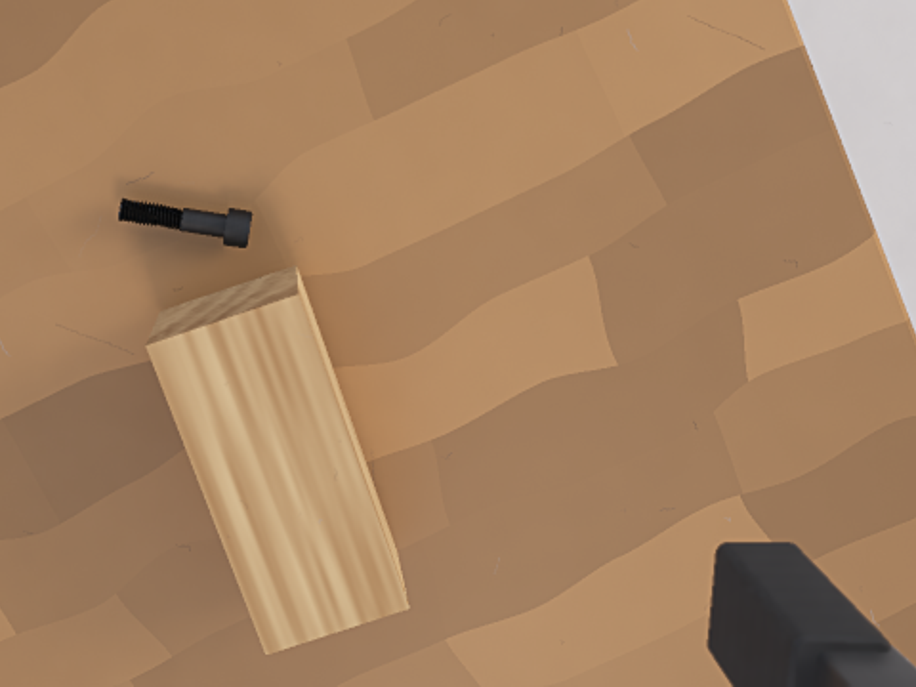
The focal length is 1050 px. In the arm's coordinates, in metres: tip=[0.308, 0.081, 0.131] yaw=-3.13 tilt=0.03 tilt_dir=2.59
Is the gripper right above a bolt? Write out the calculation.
Bolt: at (191, 220)
Going straight down, the gripper lands at: (289, 320)
Gap right in the picture ≈ -0.024 m
Gap up in the picture ≈ 0.018 m
Picture right, in the arm's axes = (cos(yaw), sin(yaw)) = (cos(-3.13), sin(-3.13)) = (-1.000, -0.012)
Picture up, in the arm's axes = (-sin(yaw), cos(yaw)) = (0.012, -1.000)
Move = gap right × picture right + gap up × picture up = -0.024 × (-1.000, -0.012) + 0.018 × (0.012, -1.000) = (0.024, -0.018) m
New position = tip + move = (0.308, 0.081) + (0.024, -0.018) = (0.332, 0.063) m
Length of the move = √(0.024² + (-0.018)²) = 0.030 m
Lined up (within 0.02 m)? 0.030 ≥ 0.02, so no
